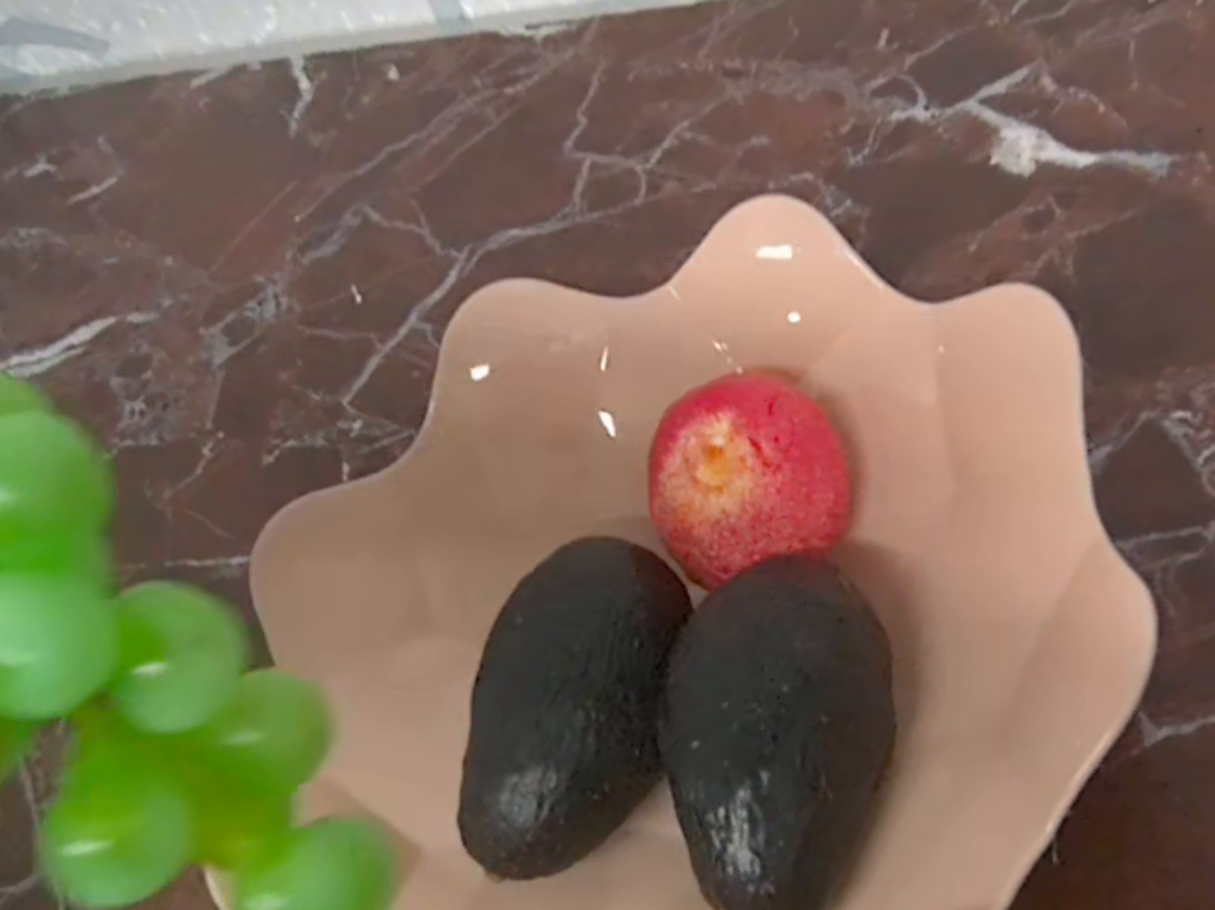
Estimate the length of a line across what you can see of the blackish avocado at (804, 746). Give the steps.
Actual size ≈ 5.7 cm
Edge pixels: (662, 746), (892, 746)
Apparent size = 892 - 662 = 230 px
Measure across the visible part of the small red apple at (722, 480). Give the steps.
Actual size ≈ 5.6 cm
Edge pixels: (649, 504), (841, 442)
Apparent size = sqrt((841 - 649)^2 + (504 - 442)^2) = 202 px
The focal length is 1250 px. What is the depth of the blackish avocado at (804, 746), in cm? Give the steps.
Depth = focal length * actual size / apparent size = 1250 * 5.7 / 230 = 31.0 cm
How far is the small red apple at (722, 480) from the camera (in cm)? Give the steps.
Depth = focal length * actual size / apparent size = 1250 * 5.6 / 202 = 34.7 cm
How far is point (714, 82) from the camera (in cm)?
52.7
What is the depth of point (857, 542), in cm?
37.1
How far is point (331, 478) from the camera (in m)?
0.484
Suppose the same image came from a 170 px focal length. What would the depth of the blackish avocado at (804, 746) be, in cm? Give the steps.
Depth = focal length * actual size / apparent size = 170 * 5.7 / 230 = 4.2 cm
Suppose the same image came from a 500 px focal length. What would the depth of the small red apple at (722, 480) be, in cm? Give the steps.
Depth = focal length * actual size / apparent size = 500 * 5.6 / 202 = 13.9 cm
